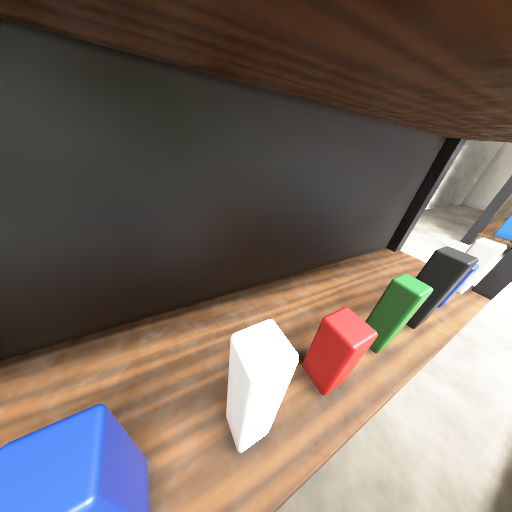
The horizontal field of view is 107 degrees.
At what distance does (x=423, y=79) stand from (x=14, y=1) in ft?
1.574

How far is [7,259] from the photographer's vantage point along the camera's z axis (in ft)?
1.161

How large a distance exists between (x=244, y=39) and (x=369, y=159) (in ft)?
2.159

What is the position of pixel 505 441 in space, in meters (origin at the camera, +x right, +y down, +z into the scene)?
(0.678, 0.504, 0.511)

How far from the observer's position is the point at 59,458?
170 millimetres

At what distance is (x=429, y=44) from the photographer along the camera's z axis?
17.6cm

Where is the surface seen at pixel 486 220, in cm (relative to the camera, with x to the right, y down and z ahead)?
(195.3, -30.1, 159.5)

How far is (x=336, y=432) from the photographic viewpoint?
0.395 metres

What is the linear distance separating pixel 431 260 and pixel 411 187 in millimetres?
583

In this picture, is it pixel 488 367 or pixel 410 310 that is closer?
pixel 410 310

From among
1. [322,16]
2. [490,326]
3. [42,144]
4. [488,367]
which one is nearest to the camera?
[322,16]

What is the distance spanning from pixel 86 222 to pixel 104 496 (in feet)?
1.353

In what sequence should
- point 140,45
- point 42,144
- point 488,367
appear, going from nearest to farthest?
point 140,45 < point 42,144 < point 488,367

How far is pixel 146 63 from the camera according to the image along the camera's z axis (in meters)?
0.312

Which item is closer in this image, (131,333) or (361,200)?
(131,333)

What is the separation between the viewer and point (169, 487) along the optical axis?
311 millimetres

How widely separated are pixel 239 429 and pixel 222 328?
0.288m

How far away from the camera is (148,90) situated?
0.329 meters

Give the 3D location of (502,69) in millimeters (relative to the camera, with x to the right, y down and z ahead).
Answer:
(267, -202, 204)

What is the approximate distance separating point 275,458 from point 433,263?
0.648m

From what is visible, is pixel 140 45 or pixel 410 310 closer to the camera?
pixel 140 45

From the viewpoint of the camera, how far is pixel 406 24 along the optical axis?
153 millimetres

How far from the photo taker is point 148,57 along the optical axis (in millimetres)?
308
